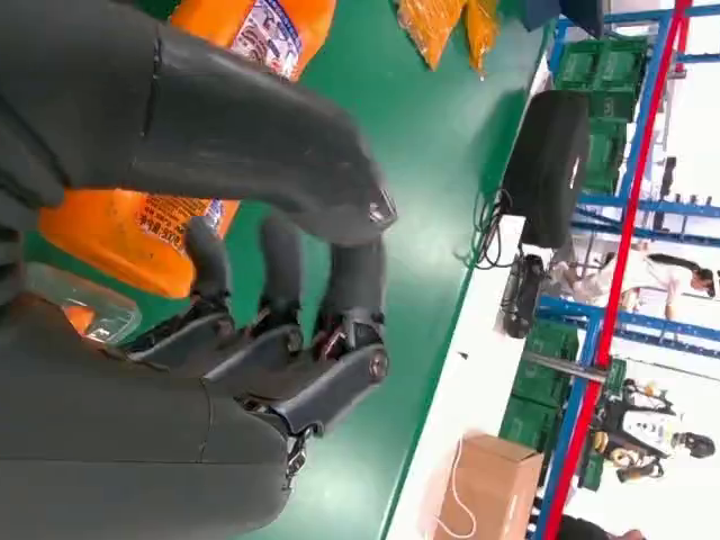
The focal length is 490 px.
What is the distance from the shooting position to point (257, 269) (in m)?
0.38

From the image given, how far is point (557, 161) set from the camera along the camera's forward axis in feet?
2.77

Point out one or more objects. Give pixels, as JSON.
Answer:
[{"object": "orange bottle", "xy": [149, 231]}]

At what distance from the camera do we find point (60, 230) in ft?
0.71

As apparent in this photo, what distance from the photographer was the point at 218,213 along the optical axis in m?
0.27

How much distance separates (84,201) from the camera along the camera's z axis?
217mm

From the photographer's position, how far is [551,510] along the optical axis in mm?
1977

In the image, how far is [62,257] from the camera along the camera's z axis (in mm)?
258

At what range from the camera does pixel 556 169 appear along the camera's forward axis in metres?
0.84
